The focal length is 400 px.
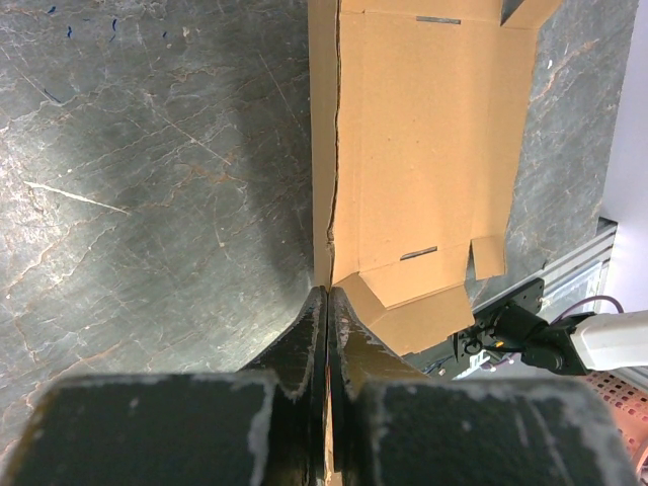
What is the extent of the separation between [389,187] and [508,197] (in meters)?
0.203

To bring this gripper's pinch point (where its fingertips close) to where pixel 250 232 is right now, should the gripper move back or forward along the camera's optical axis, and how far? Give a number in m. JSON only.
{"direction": "forward", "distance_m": 0.217}

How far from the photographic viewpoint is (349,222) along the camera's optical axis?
0.420m

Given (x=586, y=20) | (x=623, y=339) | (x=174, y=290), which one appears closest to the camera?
(x=174, y=290)

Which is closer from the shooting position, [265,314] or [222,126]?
[222,126]

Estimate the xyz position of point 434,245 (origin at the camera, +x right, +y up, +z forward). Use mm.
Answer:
(131, -4, 494)

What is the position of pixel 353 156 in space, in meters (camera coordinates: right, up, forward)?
(0.023, 0.086, 0.395)

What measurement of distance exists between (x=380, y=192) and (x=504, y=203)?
0.683ft

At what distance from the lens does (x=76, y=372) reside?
0.329 meters

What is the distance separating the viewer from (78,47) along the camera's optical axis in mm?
258

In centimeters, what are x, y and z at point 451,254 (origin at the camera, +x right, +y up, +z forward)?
(15.7, -1.6, 51.4)

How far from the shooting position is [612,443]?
3.1 cm

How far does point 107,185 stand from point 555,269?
2.241 ft

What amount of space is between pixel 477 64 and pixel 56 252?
17.34 inches

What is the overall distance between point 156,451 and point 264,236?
34.9cm

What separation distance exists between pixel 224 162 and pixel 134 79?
0.289ft

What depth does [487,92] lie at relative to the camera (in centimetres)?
45.0

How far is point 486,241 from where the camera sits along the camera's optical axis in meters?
0.537

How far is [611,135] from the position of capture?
0.625 m

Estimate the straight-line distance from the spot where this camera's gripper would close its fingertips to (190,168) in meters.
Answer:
0.219

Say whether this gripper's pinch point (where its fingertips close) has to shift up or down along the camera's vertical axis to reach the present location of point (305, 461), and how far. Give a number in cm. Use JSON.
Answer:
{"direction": "down", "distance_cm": 1.8}

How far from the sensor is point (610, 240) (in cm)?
74.9

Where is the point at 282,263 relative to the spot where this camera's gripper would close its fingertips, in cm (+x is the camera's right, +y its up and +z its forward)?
(-4.5, -0.2, 24.7)

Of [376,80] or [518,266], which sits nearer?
[376,80]

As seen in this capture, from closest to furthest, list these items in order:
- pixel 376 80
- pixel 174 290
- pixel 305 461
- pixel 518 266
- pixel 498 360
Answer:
1. pixel 305 461
2. pixel 174 290
3. pixel 376 80
4. pixel 518 266
5. pixel 498 360

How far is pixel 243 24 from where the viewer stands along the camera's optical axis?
0.303 m

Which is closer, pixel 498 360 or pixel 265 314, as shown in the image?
pixel 265 314
